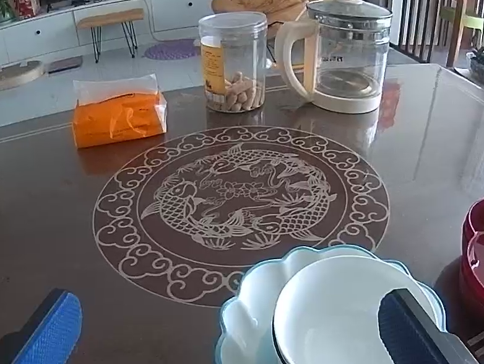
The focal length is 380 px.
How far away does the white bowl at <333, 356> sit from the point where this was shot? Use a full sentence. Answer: The photo places the white bowl at <333, 356> at a depth of 9.3 inches.
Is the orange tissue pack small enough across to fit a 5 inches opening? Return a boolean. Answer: True
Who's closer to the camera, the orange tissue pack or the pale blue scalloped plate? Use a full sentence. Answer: Between the orange tissue pack and the pale blue scalloped plate, the one more in the foreground is the pale blue scalloped plate.
